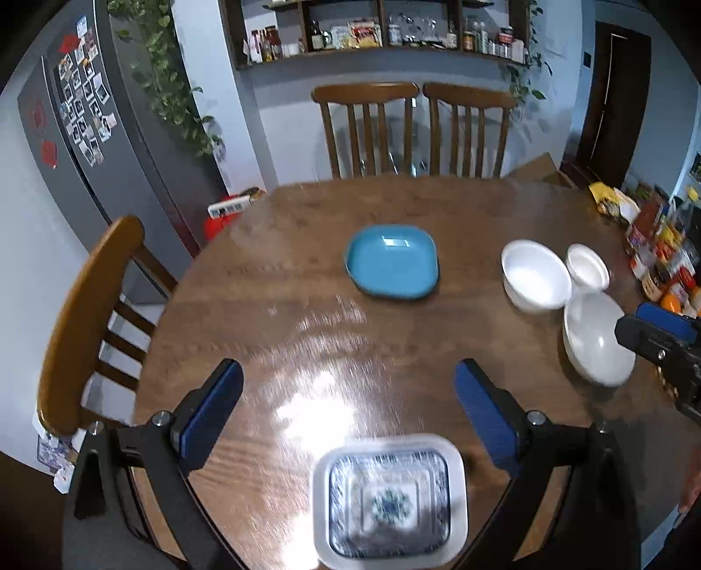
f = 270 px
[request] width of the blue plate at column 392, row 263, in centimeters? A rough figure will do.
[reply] about 13 centimeters
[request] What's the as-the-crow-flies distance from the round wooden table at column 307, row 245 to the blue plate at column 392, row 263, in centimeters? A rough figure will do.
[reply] about 15 centimeters
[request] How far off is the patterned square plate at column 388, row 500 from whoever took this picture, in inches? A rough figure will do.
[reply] about 8 inches
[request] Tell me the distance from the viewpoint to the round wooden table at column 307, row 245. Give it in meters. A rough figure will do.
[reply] about 0.45 meters
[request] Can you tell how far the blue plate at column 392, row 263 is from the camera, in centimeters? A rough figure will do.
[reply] about 40 centimeters
